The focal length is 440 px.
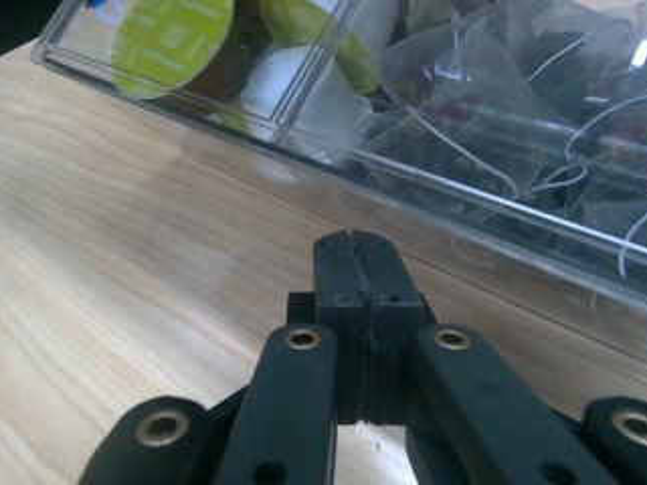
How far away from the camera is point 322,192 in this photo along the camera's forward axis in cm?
18.0

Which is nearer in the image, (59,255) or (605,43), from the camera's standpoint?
(605,43)

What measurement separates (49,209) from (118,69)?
4.79 inches

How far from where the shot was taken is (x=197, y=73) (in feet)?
0.46

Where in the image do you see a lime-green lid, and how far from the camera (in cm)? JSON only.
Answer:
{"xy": [172, 41], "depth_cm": 14.8}

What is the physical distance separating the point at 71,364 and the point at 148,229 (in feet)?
0.24

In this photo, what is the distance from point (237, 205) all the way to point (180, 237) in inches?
1.28

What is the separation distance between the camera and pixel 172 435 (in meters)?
0.05

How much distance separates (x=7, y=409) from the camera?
165 mm

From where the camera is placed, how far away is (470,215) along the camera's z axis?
0.11 metres

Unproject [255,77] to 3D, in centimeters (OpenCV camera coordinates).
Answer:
(-2.5, -6.1, 16.1)

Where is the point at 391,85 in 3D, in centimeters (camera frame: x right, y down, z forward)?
(2.4, -5.6, 15.8)

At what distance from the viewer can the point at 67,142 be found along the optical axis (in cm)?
28.3

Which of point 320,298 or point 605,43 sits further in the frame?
point 605,43

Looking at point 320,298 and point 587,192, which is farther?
point 587,192

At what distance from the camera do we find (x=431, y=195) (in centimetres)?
11.3

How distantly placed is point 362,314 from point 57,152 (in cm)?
27.3

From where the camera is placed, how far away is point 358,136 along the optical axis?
6.16 inches
